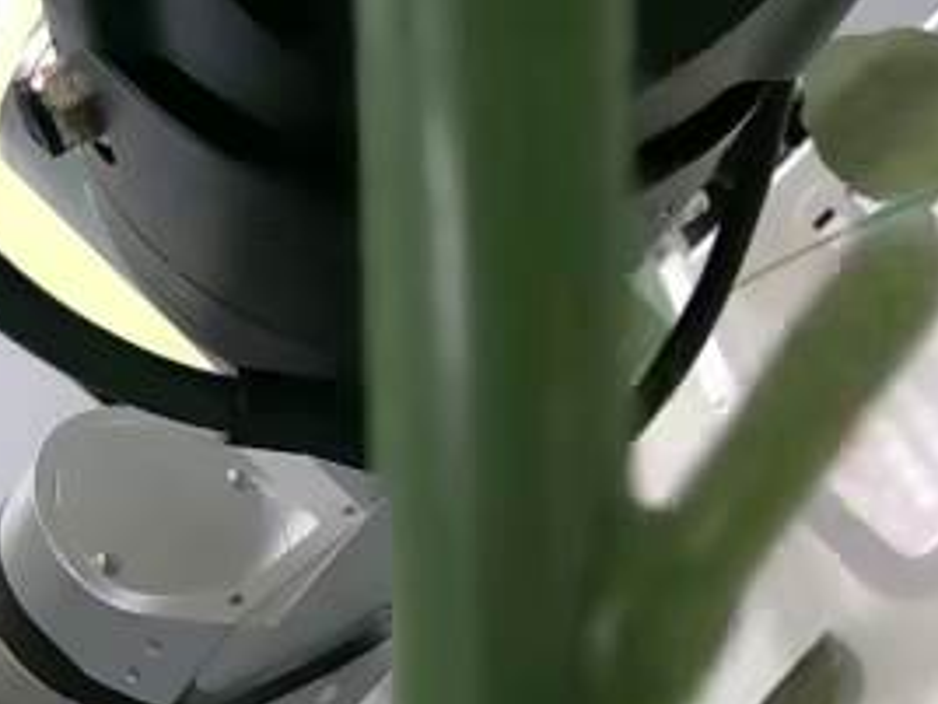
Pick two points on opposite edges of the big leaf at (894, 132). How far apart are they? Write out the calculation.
Actual size ≈ 8.2 cm
Opposite edges: (894, 33), (894, 197)
Size in pixels = 197 − 33 = 164 px
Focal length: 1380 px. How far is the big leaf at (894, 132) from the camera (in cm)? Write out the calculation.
Depth = focal length × actual size / size in pixels = 1380 × 8.2 / 164 = 69.0 cm
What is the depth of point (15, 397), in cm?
243.4
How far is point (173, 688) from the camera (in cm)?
28.4
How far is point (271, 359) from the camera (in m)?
0.174
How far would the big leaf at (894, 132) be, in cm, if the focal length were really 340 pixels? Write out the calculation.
Depth = focal length × actual size / size in pixels = 340 × 8.2 / 164 = 17.0 cm
